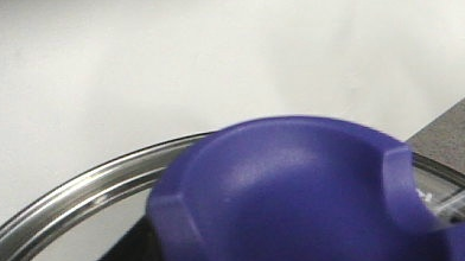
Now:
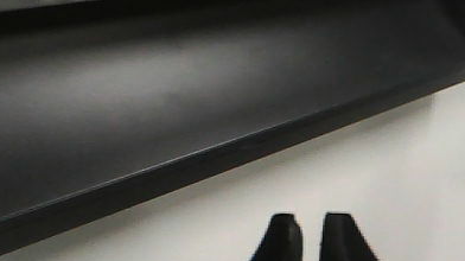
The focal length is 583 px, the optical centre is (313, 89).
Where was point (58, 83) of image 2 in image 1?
out of view
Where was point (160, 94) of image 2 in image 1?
out of view
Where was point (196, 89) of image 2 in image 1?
out of view
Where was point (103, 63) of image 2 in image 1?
out of view
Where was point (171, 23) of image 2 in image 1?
out of view
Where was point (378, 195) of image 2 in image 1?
out of view
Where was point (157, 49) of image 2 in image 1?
out of view
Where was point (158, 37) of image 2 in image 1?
out of view
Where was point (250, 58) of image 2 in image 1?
out of view
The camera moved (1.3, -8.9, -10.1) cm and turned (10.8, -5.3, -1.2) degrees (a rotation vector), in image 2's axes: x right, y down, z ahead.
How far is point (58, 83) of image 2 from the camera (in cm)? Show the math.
In image 1: out of view, so can't triangulate
Estimated depth ≈ 30.9 cm
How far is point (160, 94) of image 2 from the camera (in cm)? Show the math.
In image 1: out of view, so can't triangulate
Estimated depth ≈ 34.5 cm
